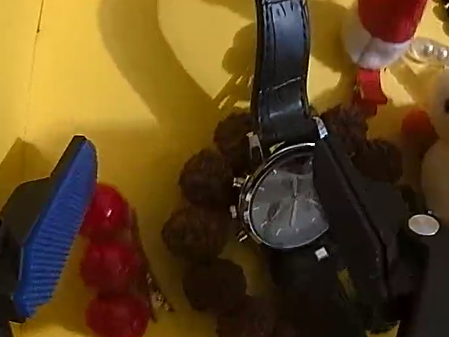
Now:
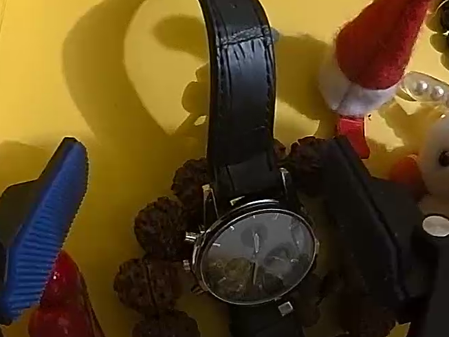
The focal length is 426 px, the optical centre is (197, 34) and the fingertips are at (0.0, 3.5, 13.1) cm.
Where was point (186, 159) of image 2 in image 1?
[228, 114]
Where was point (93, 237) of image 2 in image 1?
[142, 180]
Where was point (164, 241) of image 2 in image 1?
[212, 188]
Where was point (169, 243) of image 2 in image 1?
[216, 189]
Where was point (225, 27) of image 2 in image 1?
out of view
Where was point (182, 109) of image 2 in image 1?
[223, 71]
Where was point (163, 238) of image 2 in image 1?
[211, 185]
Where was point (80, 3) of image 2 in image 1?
out of view
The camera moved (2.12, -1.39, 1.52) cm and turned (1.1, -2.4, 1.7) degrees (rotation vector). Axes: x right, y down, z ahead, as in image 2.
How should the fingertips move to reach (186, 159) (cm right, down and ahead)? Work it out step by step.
Same point in image 1: (228, 114)
Lens distortion: small
Without the rotation = (228, 114) rotated by (-1.1, 2.4, -1.7) degrees = (249, 122)
Parallax in x = 249 - 186 = 63 px
Pixels from centre = 249 - 197 = 52 px
Depth = (focal length * move right - pixels from centre * move ahead) / parallax = (426 * 2.12 - 52 * 1.52) / 63 = (903.12 - 79.04) / 63 = 824.08 / 63 = 13.1 cm
Right of the camera = (x - centre x) * depth / focal length = (186 - 197) * 13.1 / 426 = -0.3 cm
Down from the camera = (y - centre y) * depth / focal length = (159 - 34) * 13.1 / 426 = 3.8 cm
Offset = (right, down, depth) - fingertips = (-0.3, 3.8, 13.1) - (0.0, 3.5, 13.1) = (-0.3, 0.3, 0.0) cm
If I closed now, would that point be between the fingertips? yes
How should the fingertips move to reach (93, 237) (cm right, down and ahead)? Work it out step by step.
Same point in image 1: (142, 180)
Lens distortion: too large to triangulate
Depth by eye ≈ 12.3 cm
Right of the camera ≈ -3.3 cm
Down from the camera ≈ 6.5 cm
Offset = (right, down, depth) - fingertips = (-3.3, 6.5, 12.3) - (0.0, 3.5, 13.1) = (-3.3, 3.0, -0.8) cm
If I closed now, would that point be between the fingertips? no
